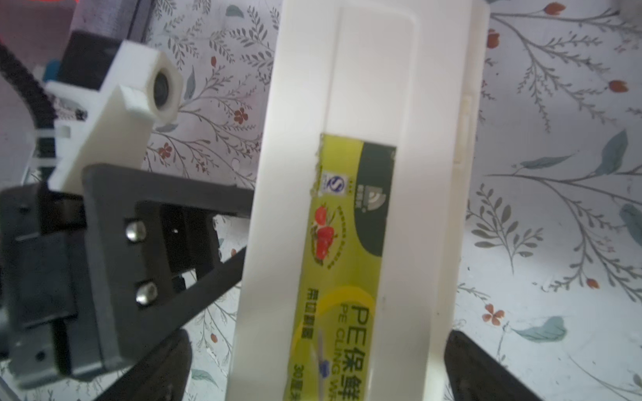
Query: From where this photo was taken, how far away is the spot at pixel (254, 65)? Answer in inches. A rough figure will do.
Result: 9
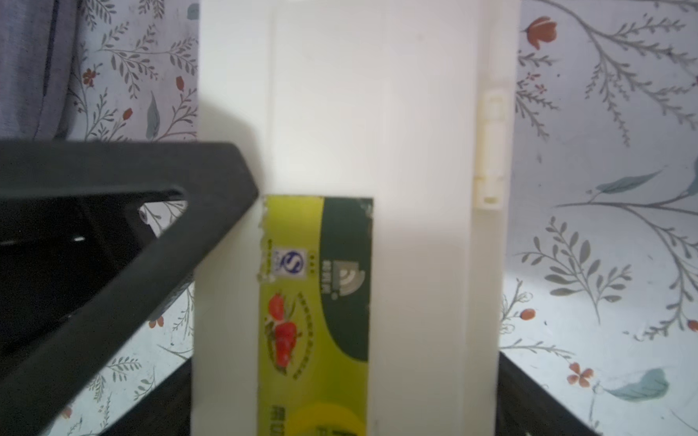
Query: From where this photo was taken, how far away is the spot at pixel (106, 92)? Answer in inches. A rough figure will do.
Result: 8
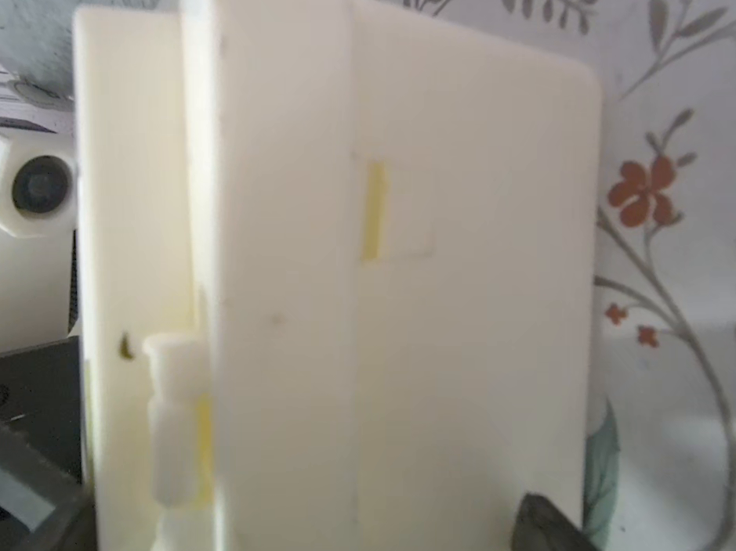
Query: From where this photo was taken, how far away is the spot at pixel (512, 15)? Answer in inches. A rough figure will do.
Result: 5
